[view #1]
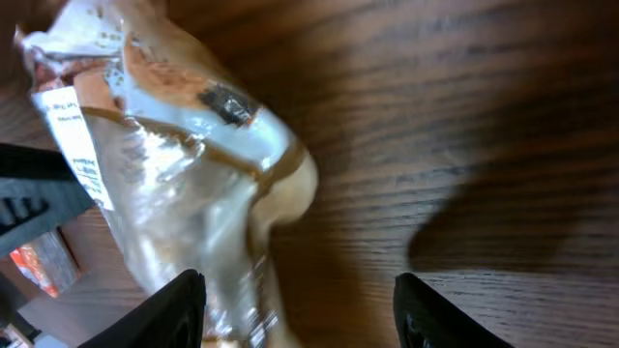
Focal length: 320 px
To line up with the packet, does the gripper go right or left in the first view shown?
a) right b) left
b

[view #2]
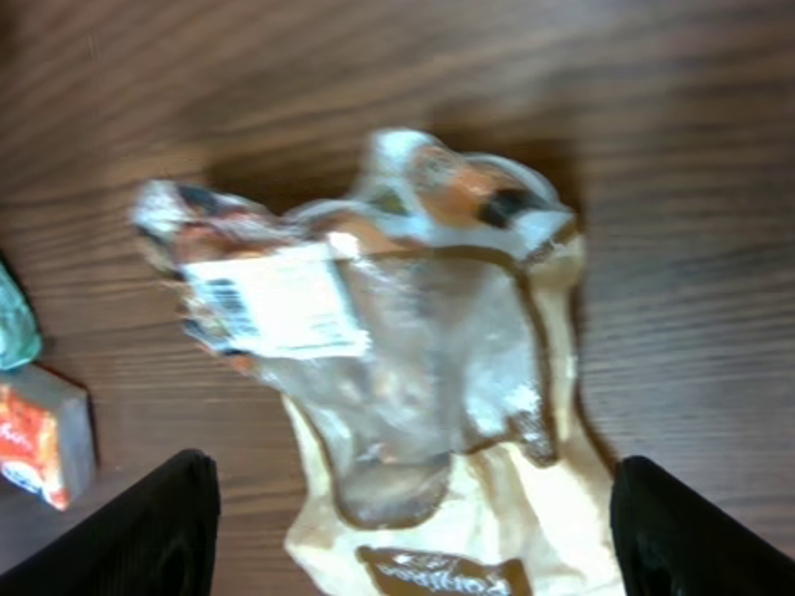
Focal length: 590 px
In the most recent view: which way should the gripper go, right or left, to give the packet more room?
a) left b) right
b

